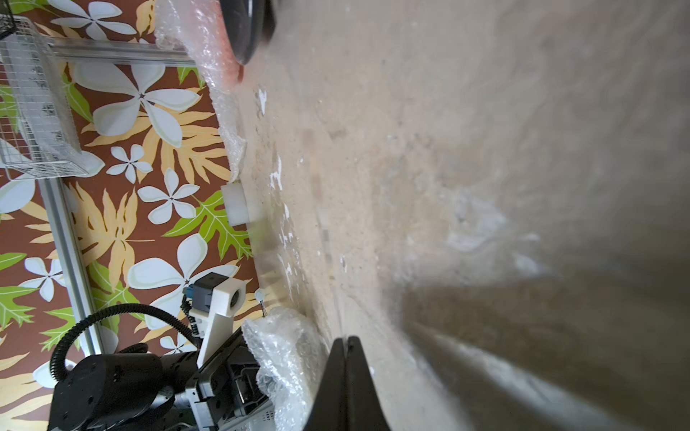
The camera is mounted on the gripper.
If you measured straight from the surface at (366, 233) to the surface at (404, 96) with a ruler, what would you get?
about 2.1 inches
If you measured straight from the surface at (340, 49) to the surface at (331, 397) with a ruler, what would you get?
about 4.3 inches
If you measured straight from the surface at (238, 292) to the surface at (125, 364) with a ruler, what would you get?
about 4.7 inches
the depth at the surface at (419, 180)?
about 2.8 inches
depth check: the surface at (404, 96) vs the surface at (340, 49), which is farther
the surface at (340, 49)
